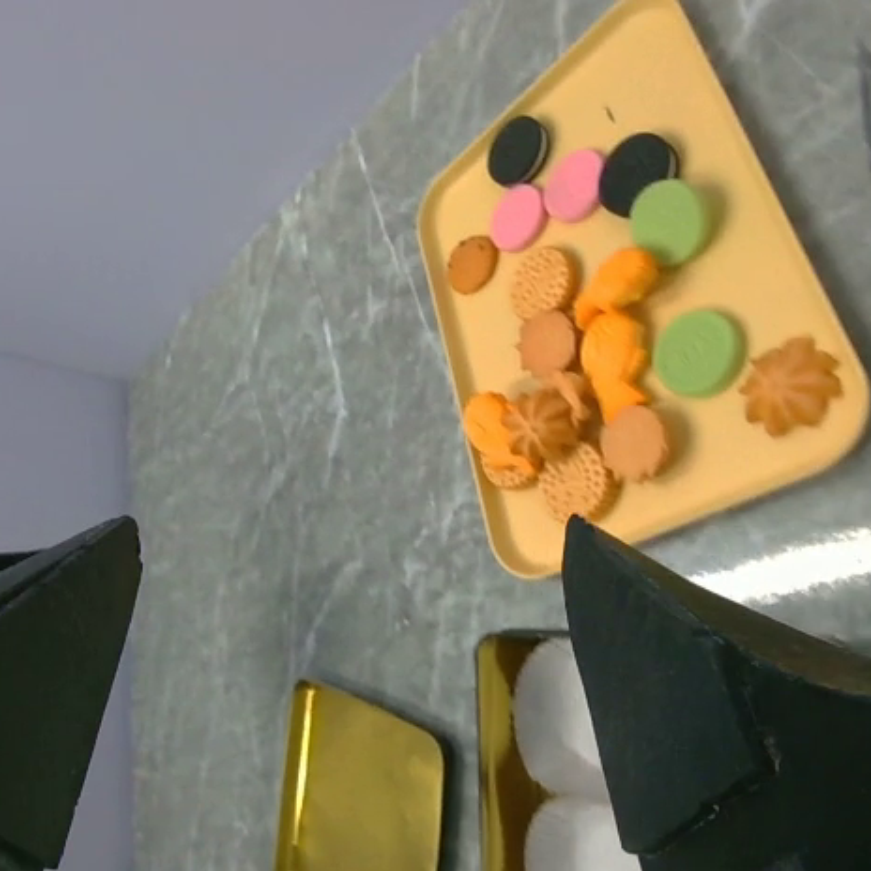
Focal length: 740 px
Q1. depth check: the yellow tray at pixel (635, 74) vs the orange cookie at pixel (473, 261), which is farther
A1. orange cookie

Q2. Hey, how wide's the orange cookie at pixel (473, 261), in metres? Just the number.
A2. 0.042

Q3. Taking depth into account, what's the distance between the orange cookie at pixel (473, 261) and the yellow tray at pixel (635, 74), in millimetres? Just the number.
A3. 149

